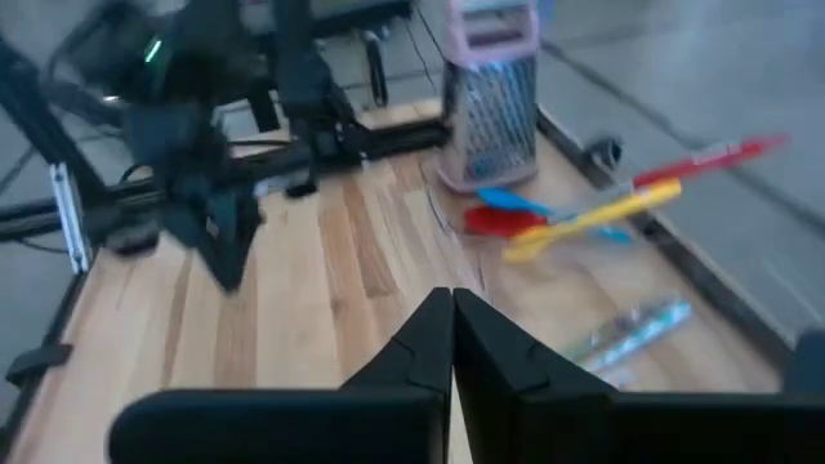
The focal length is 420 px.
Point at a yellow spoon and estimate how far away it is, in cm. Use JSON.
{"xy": [539, 236], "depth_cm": 50.3}
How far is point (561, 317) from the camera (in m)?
0.456
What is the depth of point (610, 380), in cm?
39.9
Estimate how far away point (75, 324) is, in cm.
50.9
